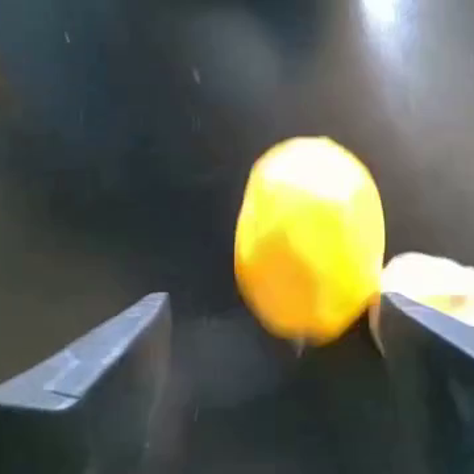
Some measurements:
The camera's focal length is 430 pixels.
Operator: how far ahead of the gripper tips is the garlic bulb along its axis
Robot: 0.025 m.
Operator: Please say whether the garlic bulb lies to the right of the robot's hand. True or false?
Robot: True.
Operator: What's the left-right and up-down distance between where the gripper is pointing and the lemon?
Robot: 0.008 m to the right / 0.016 m up.
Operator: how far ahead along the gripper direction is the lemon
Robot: 0.011 m.
